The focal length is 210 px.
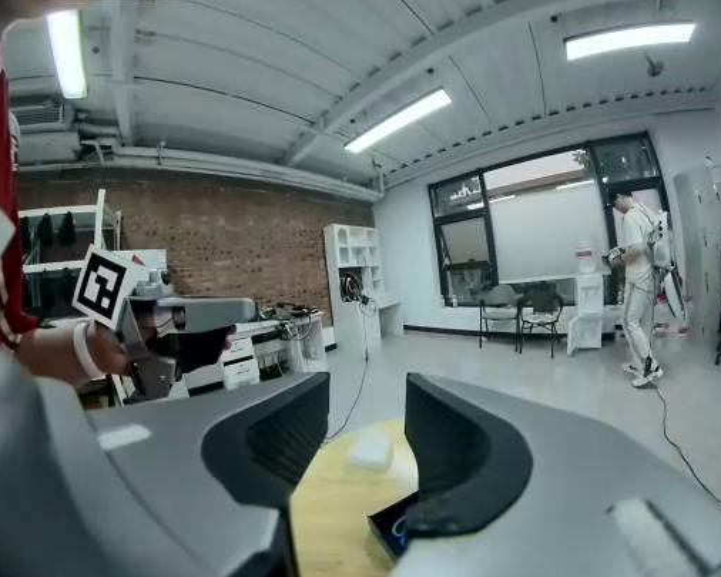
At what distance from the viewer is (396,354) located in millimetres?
2823

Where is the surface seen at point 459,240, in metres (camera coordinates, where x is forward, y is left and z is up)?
(3.210, -1.606, 0.767)

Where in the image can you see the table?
(328, 513)

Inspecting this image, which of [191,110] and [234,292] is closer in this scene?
[191,110]

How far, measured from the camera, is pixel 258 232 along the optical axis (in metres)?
2.486

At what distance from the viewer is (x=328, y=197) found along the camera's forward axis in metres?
3.226

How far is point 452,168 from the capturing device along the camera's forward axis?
2915 mm

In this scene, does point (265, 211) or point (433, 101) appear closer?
point (433, 101)

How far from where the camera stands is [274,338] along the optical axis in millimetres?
2526

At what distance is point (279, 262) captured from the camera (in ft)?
8.858

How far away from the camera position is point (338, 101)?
1.647 m

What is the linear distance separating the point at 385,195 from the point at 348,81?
2440mm

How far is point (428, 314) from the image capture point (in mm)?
3522

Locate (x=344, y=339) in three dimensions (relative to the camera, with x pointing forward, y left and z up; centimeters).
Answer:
(309.2, 23.8, -74.8)

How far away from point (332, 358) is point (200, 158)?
2.858m

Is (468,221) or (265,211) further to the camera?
(468,221)

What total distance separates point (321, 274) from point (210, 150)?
2.259 m

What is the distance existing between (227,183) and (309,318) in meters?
1.914
